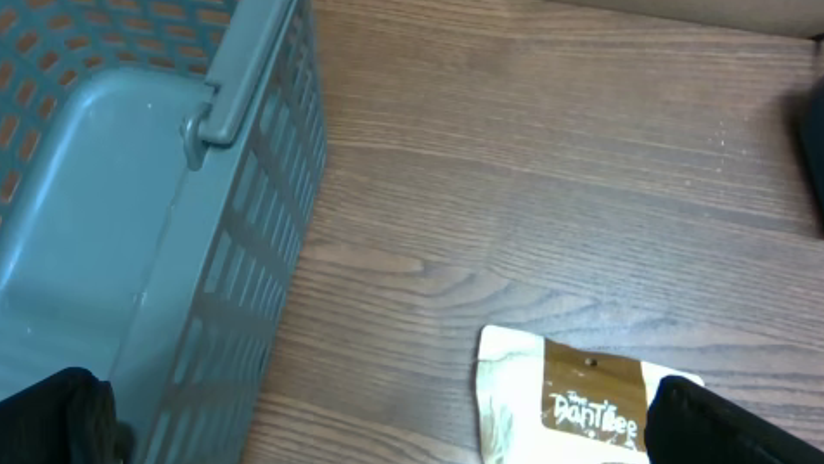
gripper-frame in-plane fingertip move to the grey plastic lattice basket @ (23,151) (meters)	left: 0.268 and down: 0.080
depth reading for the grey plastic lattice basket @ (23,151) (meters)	0.428
